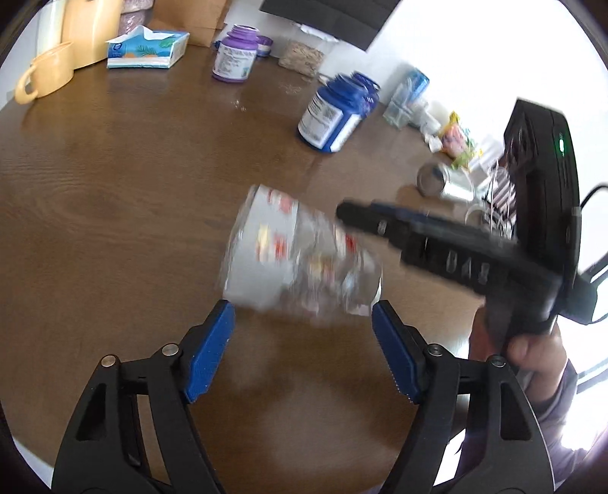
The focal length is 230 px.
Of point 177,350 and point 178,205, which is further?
point 178,205

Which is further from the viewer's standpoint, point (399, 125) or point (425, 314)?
point (399, 125)

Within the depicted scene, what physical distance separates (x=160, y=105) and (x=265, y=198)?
0.24 metres

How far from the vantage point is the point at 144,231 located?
14.6 cm

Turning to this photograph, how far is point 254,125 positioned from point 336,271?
22.6 cm

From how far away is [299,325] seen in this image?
0.16 m

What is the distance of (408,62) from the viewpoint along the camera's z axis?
1.549 feet

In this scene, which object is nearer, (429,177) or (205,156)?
(205,156)

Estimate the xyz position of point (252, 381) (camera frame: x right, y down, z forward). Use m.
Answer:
(-0.032, 0.091, 0.129)

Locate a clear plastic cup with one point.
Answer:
(296, 262)

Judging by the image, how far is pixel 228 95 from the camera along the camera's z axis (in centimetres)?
28.2

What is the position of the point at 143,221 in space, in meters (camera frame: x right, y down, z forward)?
(-0.121, -0.015, 0.149)

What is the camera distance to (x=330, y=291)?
128mm

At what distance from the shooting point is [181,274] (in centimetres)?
14.5

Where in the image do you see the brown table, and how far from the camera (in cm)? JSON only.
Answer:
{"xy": [133, 182], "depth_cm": 15.9}

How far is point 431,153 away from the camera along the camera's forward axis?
543 mm

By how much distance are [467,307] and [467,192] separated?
23.0 cm

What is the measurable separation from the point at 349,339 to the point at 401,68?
70.8 cm

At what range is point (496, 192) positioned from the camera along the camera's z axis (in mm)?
541
